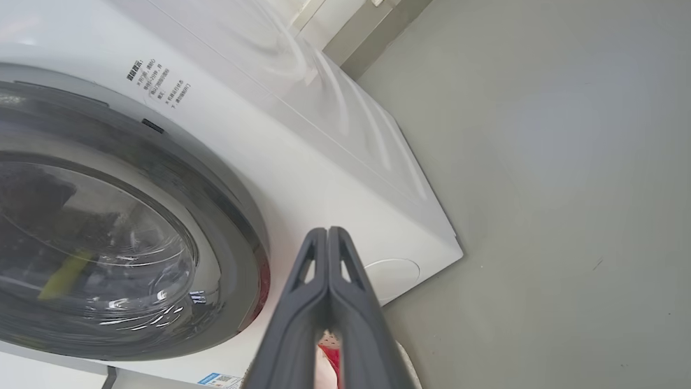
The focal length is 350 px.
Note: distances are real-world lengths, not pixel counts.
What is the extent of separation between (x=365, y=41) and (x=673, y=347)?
916mm

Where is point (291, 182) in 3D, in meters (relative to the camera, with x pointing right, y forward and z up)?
(-0.058, 0.358, 0.012)

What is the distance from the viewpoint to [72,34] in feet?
0.77

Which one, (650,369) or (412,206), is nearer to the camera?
(650,369)

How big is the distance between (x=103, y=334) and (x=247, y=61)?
1.477 ft

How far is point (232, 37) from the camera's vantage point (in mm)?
352

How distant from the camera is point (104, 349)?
0.48 meters

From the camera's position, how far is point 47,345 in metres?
0.45

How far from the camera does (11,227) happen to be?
0.41m

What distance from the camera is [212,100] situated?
28.6 cm

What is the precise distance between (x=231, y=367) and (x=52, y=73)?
573 mm

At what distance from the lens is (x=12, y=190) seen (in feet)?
1.18

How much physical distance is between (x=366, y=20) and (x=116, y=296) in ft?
3.16

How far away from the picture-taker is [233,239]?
34.5cm

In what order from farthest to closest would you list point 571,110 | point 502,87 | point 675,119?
1. point 502,87
2. point 571,110
3. point 675,119

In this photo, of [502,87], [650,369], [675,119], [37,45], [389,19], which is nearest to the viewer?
[37,45]

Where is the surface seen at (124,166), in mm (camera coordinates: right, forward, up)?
(-192, 278, 24)

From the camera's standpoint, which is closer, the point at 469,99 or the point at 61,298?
the point at 61,298

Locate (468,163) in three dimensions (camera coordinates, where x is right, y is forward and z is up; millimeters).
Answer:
(213, 604, 53)

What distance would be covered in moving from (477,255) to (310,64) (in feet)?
1.25

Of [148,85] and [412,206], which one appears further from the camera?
[412,206]

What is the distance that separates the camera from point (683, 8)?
1.490 ft

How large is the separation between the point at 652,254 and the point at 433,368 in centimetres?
28.5
